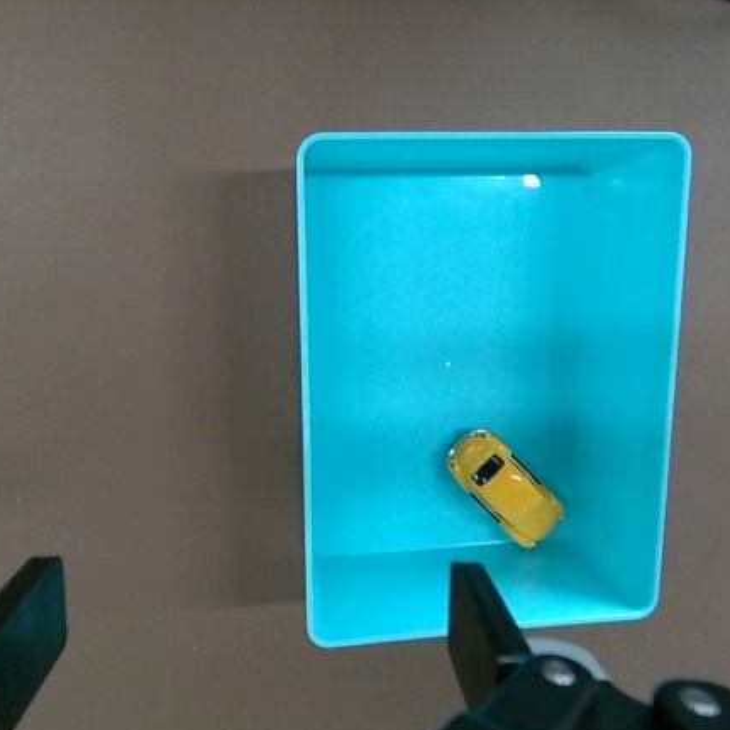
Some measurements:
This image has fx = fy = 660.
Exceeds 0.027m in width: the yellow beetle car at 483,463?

yes

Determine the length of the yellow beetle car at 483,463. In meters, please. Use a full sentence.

In real life, the yellow beetle car at 483,463 is about 0.100m long.

